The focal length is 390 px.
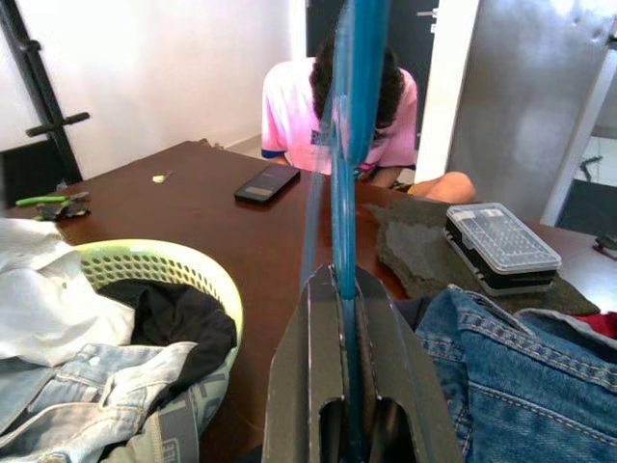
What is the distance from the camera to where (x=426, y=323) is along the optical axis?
30.0 centimetres

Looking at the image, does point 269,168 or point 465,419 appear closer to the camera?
point 465,419

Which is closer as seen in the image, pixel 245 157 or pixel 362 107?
pixel 362 107

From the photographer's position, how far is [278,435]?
0.060 metres

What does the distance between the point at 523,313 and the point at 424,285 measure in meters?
0.151

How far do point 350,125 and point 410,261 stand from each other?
0.507 m

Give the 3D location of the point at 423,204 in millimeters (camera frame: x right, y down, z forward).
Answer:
(211, -32, 697)

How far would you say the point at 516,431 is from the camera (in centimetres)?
18.7

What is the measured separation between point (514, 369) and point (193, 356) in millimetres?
229

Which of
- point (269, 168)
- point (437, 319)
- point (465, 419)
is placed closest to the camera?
point (465, 419)

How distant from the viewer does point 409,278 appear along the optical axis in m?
0.533

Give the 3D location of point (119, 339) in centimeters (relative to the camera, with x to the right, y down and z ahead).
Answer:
(-18.5, 11.7, 38.7)

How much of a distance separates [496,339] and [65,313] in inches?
15.07

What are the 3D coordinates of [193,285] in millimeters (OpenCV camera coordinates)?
(-129, 73, 447)

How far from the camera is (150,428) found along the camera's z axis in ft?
0.860

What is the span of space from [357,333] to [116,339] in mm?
375

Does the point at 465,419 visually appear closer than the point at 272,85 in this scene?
Yes

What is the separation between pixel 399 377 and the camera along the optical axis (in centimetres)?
6.8

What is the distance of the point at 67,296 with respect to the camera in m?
0.399

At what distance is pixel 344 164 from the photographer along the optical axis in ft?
0.277

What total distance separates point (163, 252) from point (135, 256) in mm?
38

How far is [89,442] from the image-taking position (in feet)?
0.819

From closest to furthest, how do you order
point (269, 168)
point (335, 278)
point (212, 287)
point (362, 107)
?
point (362, 107) → point (335, 278) → point (212, 287) → point (269, 168)
